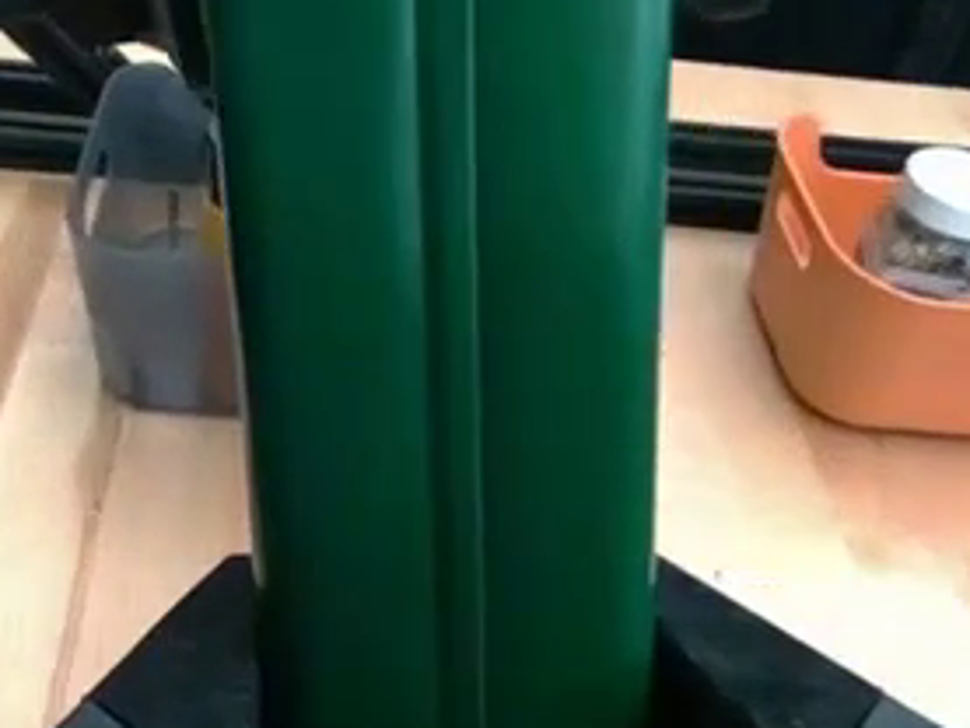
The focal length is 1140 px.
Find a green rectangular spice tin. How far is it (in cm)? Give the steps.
Pixel: (449, 299)
Edge pixels: (243, 323), (660, 323)
Apparent span = 660 - 243 = 417 px
Actual span: about 2.9 cm
Depth = focal length * actual span / apparent span = 1140 * 2.9 / 417 = 7.9 cm
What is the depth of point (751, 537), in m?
0.431
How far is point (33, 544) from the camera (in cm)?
39.7
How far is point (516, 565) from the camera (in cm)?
8.2
